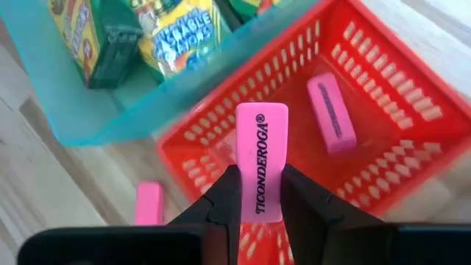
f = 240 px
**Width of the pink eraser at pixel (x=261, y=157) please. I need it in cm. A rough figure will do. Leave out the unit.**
2

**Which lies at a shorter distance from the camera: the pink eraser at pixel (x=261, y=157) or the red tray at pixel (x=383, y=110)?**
pink eraser

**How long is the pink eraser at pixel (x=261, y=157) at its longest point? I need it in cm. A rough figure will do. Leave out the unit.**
5

